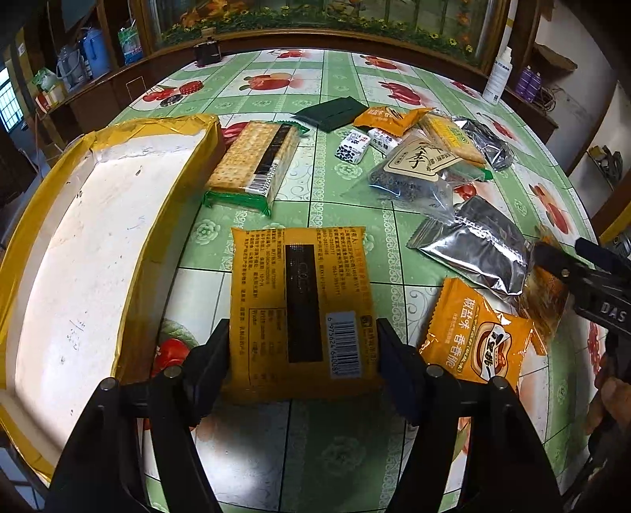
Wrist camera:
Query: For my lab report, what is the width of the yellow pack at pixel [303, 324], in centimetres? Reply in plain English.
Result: I'd put it at 6.5 centimetres.
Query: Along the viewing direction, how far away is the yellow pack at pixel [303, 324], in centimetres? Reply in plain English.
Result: Estimated at 10.3 centimetres.
